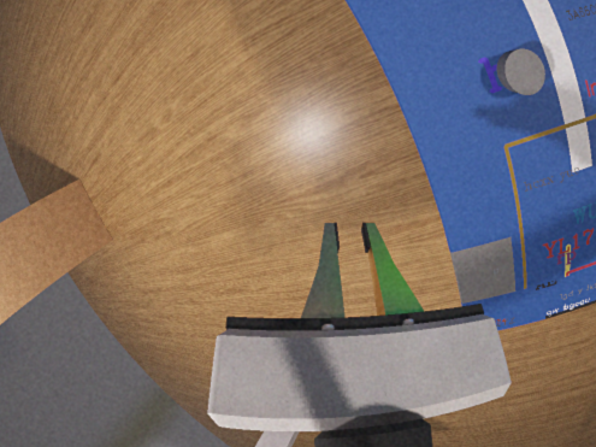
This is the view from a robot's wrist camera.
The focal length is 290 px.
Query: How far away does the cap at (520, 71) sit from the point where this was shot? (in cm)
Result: Around 14.6 cm.
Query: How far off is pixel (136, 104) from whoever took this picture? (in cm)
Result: Around 114.2 cm.
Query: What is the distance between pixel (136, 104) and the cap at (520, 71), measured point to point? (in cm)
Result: Around 142.9 cm.
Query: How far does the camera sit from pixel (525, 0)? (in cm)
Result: Around 12.9 cm.
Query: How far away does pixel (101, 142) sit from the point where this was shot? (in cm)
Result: Around 139.0 cm.
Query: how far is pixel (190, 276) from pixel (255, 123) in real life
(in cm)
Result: Around 103.7 cm.
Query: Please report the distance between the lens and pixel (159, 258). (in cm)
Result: Around 166.8 cm.
